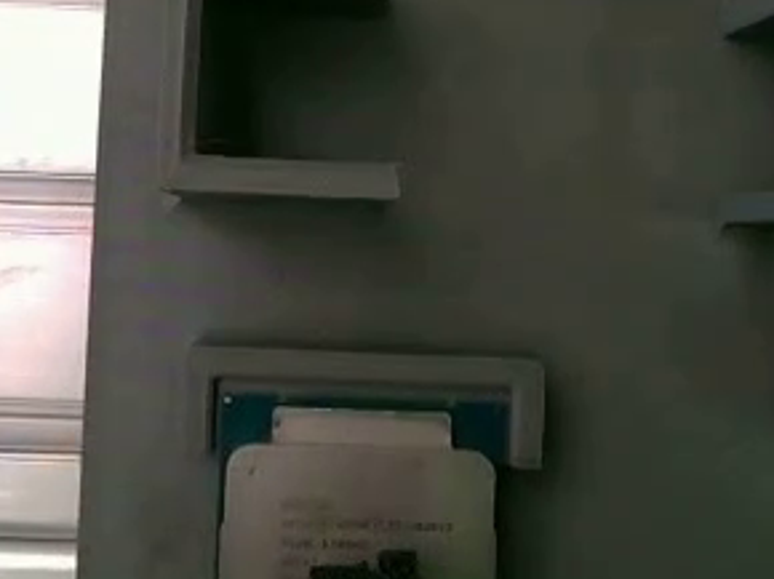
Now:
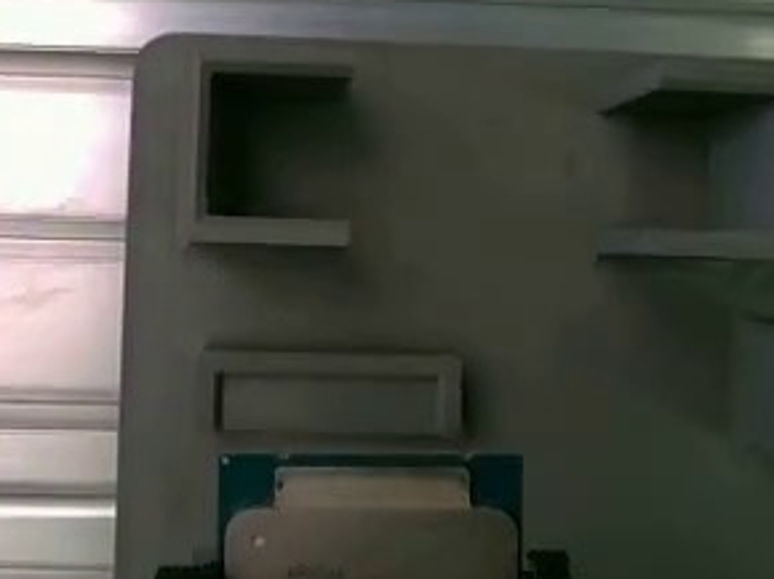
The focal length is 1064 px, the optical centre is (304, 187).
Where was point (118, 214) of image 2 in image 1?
[89, 167]
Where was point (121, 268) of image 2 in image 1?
[90, 236]
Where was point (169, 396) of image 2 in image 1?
[155, 408]
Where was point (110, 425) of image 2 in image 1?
[75, 447]
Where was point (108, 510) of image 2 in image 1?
[75, 557]
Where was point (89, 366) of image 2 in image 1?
[52, 369]
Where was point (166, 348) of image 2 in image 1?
[153, 344]
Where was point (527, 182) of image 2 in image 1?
[633, 131]
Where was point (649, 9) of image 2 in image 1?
out of view
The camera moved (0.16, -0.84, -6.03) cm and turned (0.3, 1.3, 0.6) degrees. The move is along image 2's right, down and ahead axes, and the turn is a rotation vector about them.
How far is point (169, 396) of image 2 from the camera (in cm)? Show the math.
Same point in image 1: (155, 408)
Lens distortion: small
Corrected for the turn = (155, 408) rotated by (-0.3, -1.3, -0.6) degrees = (132, 416)
Shift in x = 132 - 169 = -37 px
Pixels from centre = 132 - 304 = -172 px
Depth = (focal length * move right - pixels from centre * move ahead) / shift = (1064 * 0.16 - (-172) * (-6.03)) / (-37) = (170.24 - 1037.16) / (-37) = -866.92 / (-37) = 23.4 cm
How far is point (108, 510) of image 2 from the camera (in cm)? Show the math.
Same point in image 1: (75, 557)
Lens distortion: small
Corrected for the turn = (75, 557) rotated by (-0.3, -1.3, -0.6) degrees = (53, 568)
Shift in y = 568 - 510 = 58 px
Pixels from centre = 568 - 187 = 381 px
Depth = (focal length * move down - pixels from centre * move ahead) / shift = (1064 * (-0.84) - 381 * (-6.03)) / 58 = (-893.76 - (-2297.43)) / 58 = 1403.67 / 58 = 24.2 cm
